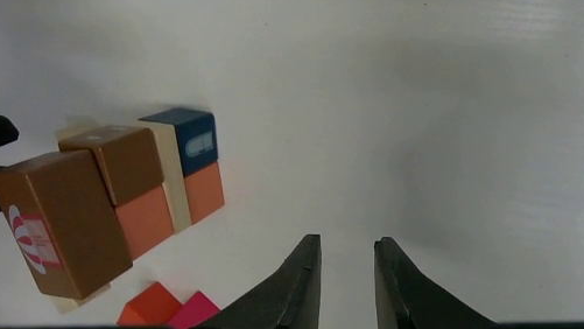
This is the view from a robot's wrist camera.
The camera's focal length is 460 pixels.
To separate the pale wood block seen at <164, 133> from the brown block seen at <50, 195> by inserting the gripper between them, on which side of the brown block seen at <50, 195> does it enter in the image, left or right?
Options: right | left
right

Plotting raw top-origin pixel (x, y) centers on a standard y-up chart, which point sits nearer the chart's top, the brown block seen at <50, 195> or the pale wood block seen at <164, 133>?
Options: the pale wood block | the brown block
the brown block

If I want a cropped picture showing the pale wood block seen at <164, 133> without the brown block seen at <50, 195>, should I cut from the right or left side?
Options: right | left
left

